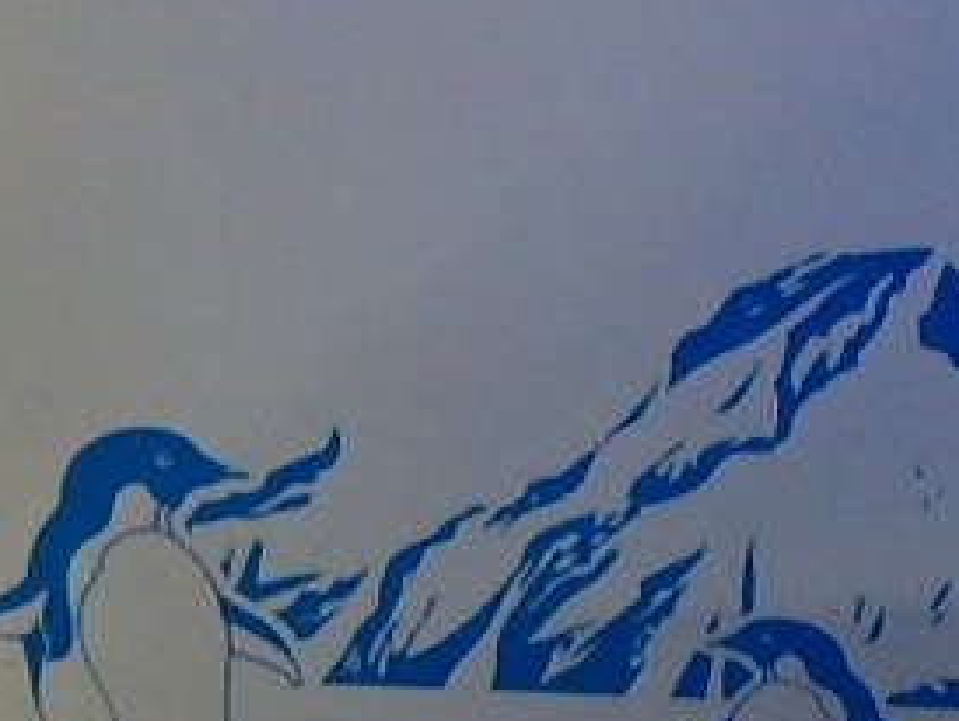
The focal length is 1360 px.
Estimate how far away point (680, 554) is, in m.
0.34
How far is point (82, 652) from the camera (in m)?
0.37
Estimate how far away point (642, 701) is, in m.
0.38
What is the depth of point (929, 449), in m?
0.33
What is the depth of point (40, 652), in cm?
38.1
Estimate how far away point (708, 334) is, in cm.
33.0
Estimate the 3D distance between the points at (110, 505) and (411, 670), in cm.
9.6
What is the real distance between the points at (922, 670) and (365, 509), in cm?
14.5
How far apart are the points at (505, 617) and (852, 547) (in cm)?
9.1
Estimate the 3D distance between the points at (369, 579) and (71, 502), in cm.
8.0
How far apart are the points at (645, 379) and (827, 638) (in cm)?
8.9
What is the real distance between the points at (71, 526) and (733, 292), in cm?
17.6
